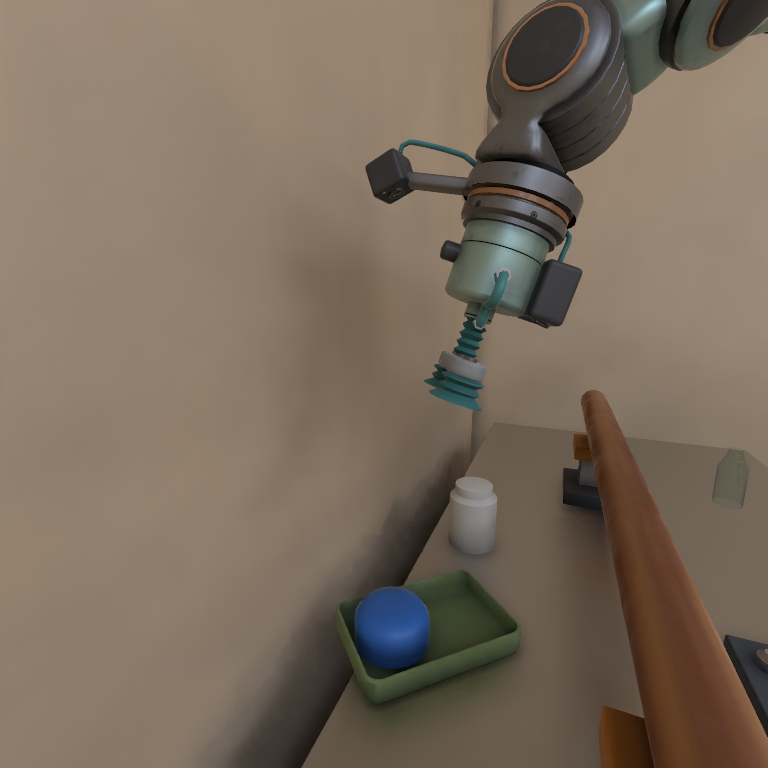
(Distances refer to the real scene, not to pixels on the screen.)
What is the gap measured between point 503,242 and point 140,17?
21.9 centimetres

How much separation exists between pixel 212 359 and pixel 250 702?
285mm

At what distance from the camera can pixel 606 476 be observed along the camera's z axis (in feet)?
1.368

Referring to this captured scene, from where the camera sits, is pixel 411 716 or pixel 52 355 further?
pixel 411 716

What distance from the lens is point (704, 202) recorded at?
3.036 ft

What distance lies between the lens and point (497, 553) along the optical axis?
1.621 ft

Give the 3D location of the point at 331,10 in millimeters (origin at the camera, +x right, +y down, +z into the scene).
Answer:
(-46, -330, 372)

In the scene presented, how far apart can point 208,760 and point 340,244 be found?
0.436m

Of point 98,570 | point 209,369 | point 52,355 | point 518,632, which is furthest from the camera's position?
point 518,632

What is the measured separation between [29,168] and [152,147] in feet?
0.218

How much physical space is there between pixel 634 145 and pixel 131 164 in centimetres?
110.4

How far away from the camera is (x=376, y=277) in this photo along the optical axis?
508mm

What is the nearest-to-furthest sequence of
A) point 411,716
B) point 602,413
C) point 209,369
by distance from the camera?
1. point 209,369
2. point 411,716
3. point 602,413

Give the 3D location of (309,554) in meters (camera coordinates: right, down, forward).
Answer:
(-0.073, 0.168, 0.414)

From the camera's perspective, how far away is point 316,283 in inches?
15.18

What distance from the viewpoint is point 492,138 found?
0.235m

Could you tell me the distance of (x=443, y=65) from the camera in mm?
686

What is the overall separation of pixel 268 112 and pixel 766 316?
3.628 ft

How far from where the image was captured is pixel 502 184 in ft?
0.758

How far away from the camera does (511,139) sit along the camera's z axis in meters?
0.229

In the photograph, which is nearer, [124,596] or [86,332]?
[86,332]

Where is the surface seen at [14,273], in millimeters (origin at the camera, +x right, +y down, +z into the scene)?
(-152, -45, 173)

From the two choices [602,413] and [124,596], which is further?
[602,413]
